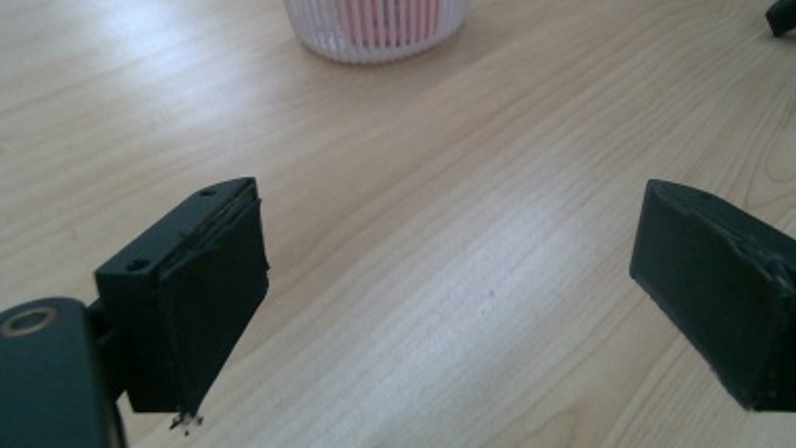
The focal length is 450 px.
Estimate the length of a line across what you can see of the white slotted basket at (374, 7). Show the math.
Physical size: about 11.4 cm
Opposite edges: (288, 10), (465, 10)
Size in pixels = 465 - 288 = 177 px
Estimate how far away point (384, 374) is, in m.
0.176
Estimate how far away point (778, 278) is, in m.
0.065
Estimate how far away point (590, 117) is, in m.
0.267
